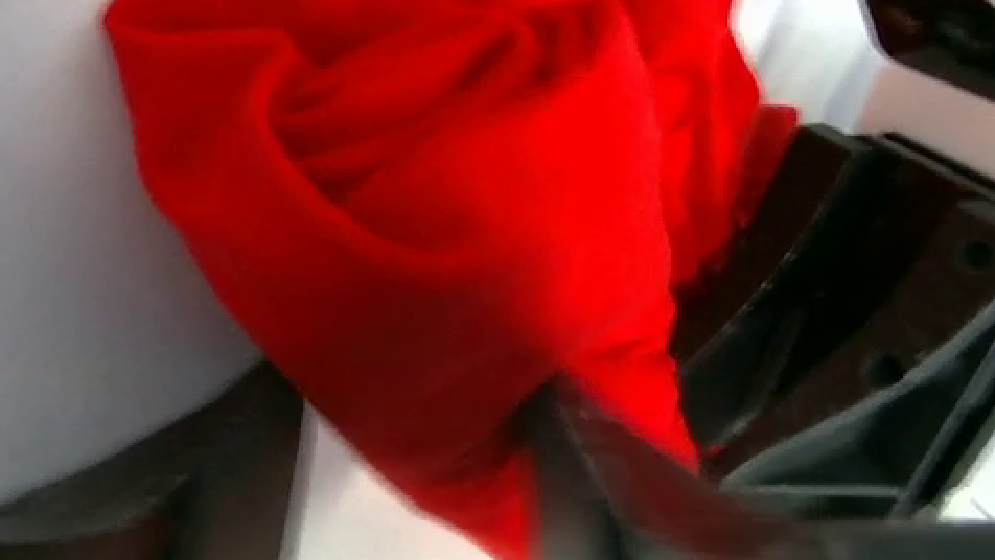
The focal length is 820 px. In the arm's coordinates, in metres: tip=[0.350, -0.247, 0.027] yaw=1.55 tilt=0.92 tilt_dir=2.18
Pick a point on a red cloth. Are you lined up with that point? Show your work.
Red cloth: pixel (444, 95)
Spot straight below the gripper: (415, 363)
Offset right in the picture ≈ -0.006 m, after correcting for the viewing angle (in raw pixels, the point is right of the landing spot)
Offset up in the picture ≈ 0.051 m
Picture right, in the arm's axes = (cos(yaw), sin(yaw)) = (cos(1.55), sin(1.55)) = (0.021, 1.000)
Picture up, in the arm's axes = (-sin(yaw), cos(yaw)) = (-1.000, 0.021)
Move = offset right × picture right + offset up × picture up = -0.006 × (0.021, 1.000) + 0.051 × (-1.000, 0.021) = (-0.051, -0.005) m
Goal = tip + move = (0.350, -0.247) + (-0.051, -0.005) = (0.299, -0.252) m
Distance to move = √((-0.051)² + (-0.005)²) = 0.051 m
Lined up (within 0.02 m)? 0.051 ≥ 0.02, so no
